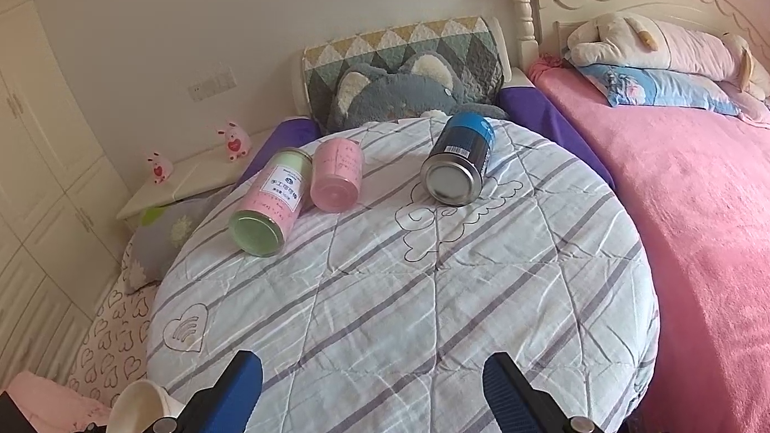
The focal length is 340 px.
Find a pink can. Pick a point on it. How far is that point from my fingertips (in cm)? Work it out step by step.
Where the fingertips would meet: pixel (373, 363), depth ≈ 12.9 cm
Pink can: pixel (338, 158), depth ≈ 36.9 cm
Ahead = object depth - fingertip depth = 36.9 - 12.9 = 24.0 cm
Right of the fingertips ≈ -3.7 cm
Down from the fingertips ≈ -15.8 cm
Distance = sqrt(ahead^2 + right^2 + down^2) = sqrt(24.0^2 + (-3.7)^2 + (-15.8)^2) = 29.0 cm
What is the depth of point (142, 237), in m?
1.165
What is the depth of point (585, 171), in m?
0.337
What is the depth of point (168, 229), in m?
1.119
